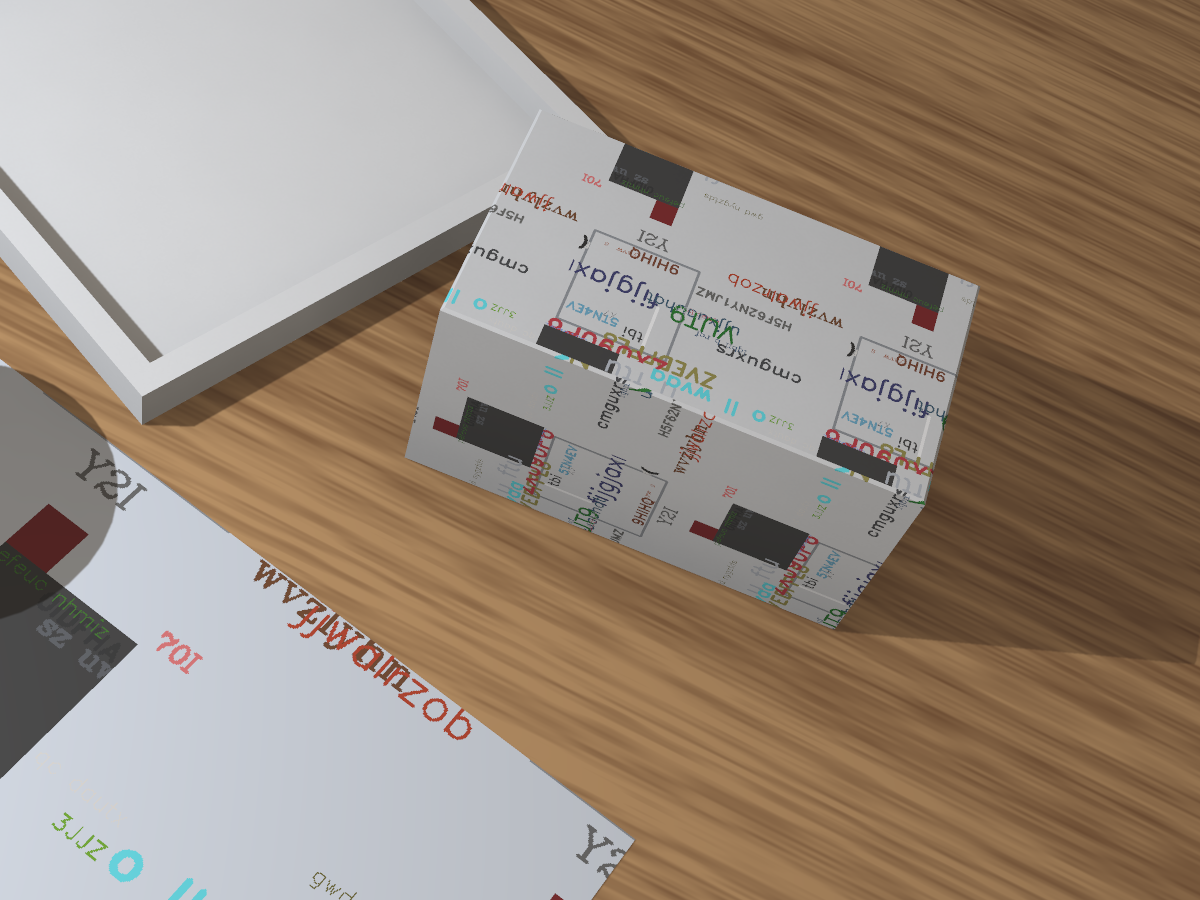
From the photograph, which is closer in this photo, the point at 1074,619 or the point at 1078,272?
the point at 1074,619

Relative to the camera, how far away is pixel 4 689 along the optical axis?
421 millimetres

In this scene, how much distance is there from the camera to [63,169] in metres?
0.504

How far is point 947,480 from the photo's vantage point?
51.8cm

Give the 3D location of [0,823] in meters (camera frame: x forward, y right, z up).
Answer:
(0.404, -0.137, -0.086)

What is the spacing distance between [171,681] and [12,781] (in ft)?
0.143

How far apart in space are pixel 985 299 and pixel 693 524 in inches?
6.05

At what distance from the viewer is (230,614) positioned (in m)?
0.444

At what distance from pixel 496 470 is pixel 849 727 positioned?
0.116m

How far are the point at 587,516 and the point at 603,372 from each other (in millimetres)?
62

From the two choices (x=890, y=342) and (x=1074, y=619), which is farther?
(x=1074, y=619)

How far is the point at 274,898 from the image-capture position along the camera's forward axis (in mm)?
408

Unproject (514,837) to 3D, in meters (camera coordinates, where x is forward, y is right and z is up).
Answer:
(0.429, -0.021, -0.094)

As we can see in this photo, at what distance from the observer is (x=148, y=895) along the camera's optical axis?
40.3 centimetres

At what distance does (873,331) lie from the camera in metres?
0.450

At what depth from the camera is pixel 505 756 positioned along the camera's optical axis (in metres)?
0.440

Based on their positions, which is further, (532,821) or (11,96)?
(11,96)
